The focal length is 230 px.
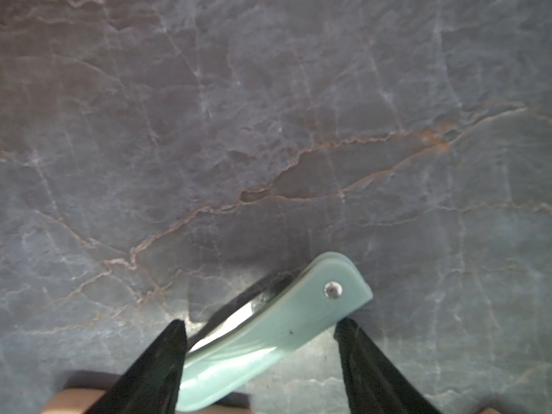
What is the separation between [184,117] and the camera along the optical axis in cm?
8.0

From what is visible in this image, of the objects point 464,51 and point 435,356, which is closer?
point 464,51

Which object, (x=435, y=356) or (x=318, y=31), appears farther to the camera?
(x=435, y=356)

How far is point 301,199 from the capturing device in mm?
86

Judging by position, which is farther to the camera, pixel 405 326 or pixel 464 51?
pixel 405 326

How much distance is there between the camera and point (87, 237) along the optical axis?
9.0 centimetres

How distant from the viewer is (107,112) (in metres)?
0.080

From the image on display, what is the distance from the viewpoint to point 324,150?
0.083 m

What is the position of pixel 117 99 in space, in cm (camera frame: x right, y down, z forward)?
(-5.7, -3.6, 7.9)

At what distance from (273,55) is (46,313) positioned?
0.456 ft

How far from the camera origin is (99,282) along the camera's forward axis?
0.094m

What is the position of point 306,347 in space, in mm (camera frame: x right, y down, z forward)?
(12, 55, 99)

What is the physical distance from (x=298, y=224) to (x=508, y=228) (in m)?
0.073

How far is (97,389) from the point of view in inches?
4.14

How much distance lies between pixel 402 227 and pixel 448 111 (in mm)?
39

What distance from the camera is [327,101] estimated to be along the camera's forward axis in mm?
79

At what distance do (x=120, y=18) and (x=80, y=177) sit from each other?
0.055 m
